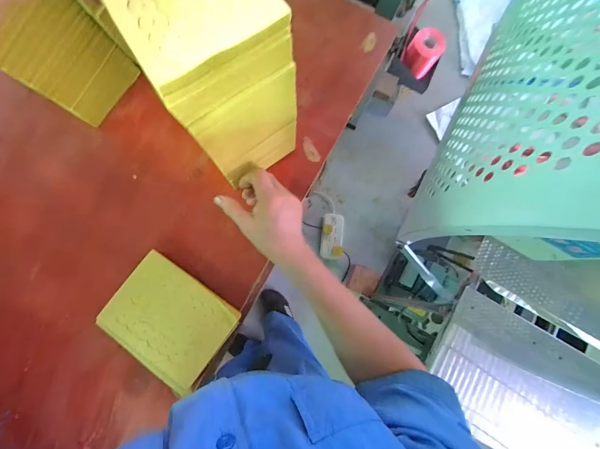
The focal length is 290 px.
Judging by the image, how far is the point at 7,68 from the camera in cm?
33.0

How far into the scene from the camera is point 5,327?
16.13 inches

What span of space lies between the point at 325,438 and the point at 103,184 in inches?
17.82

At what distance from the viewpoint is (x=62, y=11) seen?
340mm

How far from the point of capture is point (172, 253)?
1.433ft

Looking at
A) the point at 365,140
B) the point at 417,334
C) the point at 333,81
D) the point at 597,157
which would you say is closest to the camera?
the point at 597,157

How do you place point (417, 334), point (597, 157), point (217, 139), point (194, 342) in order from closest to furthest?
point (597, 157)
point (217, 139)
point (194, 342)
point (417, 334)

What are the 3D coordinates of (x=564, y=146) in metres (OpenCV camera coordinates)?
(0.216, -0.064, 0.235)

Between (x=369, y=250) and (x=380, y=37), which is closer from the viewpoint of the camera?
(x=380, y=37)

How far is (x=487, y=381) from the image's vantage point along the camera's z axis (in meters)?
2.156

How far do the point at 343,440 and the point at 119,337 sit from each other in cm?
32.6

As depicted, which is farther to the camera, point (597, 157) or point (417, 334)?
point (417, 334)

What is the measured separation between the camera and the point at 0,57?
0.319 meters

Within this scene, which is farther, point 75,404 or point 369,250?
point 369,250

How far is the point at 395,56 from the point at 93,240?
4.240 feet

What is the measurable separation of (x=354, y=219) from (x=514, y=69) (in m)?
1.057

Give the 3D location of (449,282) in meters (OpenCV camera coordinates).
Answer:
(0.525, 0.203, 1.009)

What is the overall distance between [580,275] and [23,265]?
167.7 centimetres

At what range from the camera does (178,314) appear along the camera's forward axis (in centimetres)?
39.9

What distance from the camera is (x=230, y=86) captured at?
0.816ft

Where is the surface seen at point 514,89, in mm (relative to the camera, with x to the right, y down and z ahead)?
(244, -154, 327)

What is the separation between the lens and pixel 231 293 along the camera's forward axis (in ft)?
1.414

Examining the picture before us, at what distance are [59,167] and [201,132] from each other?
0.323 m
